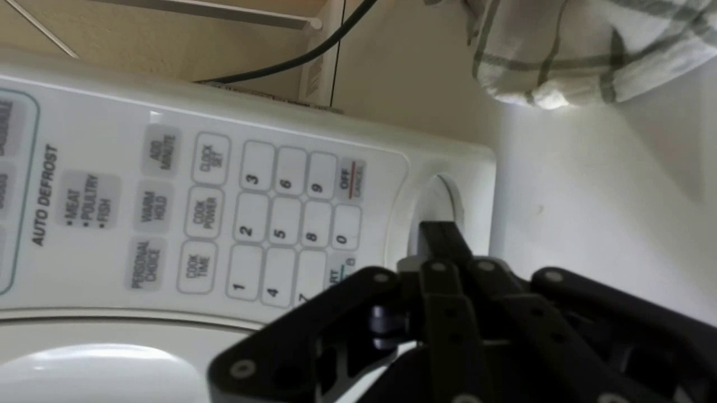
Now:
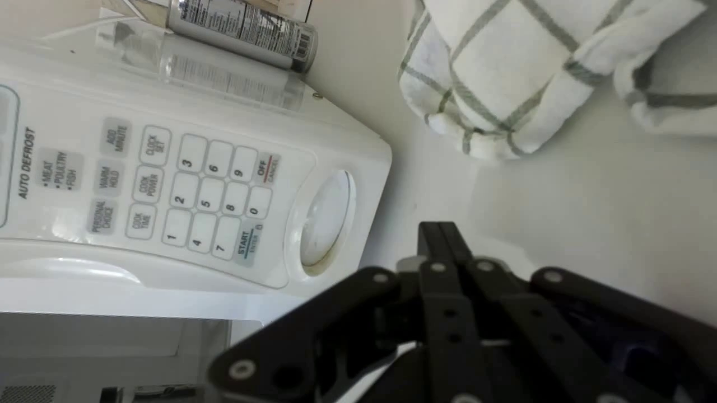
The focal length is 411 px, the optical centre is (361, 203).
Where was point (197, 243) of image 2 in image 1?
[273, 293]
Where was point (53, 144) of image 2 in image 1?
[81, 164]
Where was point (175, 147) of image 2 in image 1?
[235, 159]
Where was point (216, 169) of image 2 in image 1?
[289, 184]
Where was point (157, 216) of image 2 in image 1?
[218, 257]
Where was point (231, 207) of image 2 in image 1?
[312, 236]
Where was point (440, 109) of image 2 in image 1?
[542, 81]
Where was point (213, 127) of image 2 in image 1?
[280, 129]
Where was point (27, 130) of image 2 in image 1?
[47, 148]
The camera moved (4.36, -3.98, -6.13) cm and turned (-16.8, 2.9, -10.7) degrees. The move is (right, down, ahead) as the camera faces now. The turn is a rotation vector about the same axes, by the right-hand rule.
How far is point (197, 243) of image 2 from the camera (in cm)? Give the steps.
Same point in image 1: (273, 293)
Lens distortion: small
With the camera's turn undone = (273, 293) rotated by (16.8, -2.9, 10.7) degrees = (248, 152)
Shift in y = 152 − 243 = -91 px
Pixels from centre = 152 − 203 = -51 px
Depth = (focal length × move down − pixels from centre × move ahead) ÷ shift = (411 × (-3.98) − (-51) × (-6.13)) ÷ (-91) = (-1635.78 − 312.63) ÷ (-91) = -1948.41 ÷ (-91) = 21.4 cm
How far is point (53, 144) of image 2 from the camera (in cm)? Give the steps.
Same point in image 1: (81, 164)
Lens distortion: small
With the camera's turn undone = (81, 164) rotated by (16.8, -2.9, 10.7) degrees = (46, -32)
Shift in y = -32 − 144 = -176 px
Pixels from centre = -32 − 203 = -235 px
Depth = (focal length × move down − pixels from centre × move ahead) ÷ shift = (411 × (-3.98) − (-235) × (-6.13)) ÷ (-176) = (-1635.78 − 1440.55) ÷ (-176) = -3076.33 ÷ (-176) = 17.5 cm
